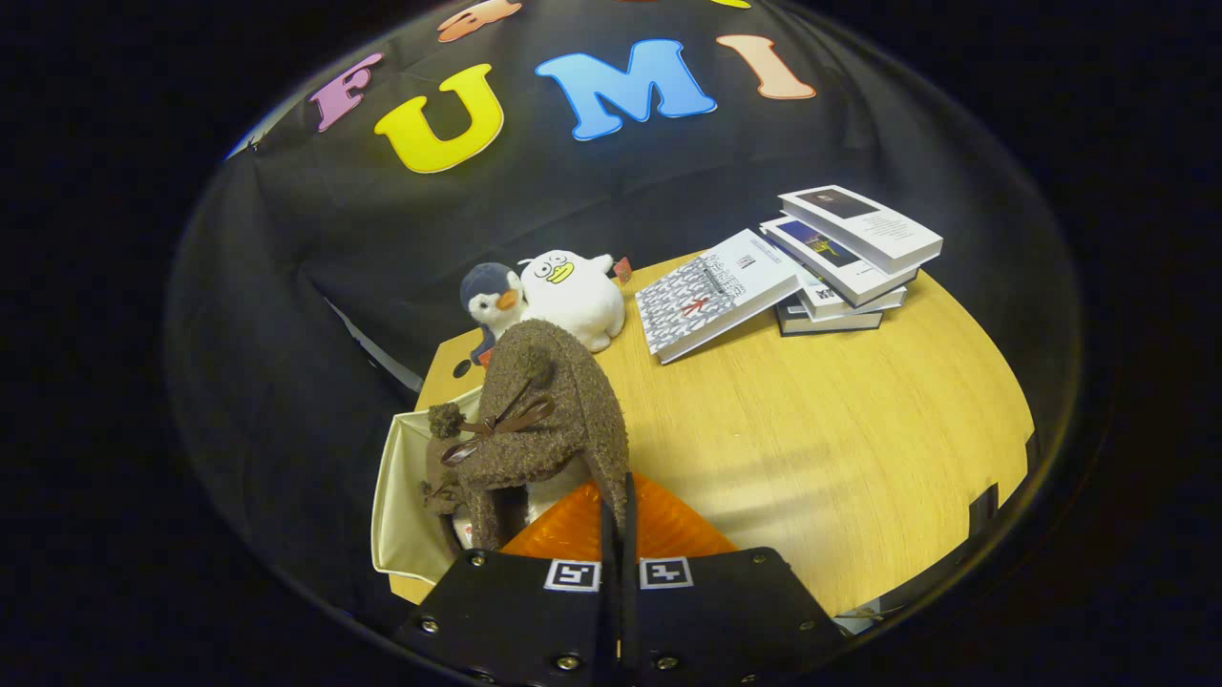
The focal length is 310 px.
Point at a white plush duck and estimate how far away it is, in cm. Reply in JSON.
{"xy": [573, 296], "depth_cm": 46.8}
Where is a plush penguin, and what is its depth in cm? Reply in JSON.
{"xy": [492, 298], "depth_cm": 43.1}
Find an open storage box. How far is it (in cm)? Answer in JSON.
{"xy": [406, 506], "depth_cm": 28.4}
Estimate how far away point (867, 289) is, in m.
0.304
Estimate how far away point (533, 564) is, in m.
0.066
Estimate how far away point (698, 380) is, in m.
0.424
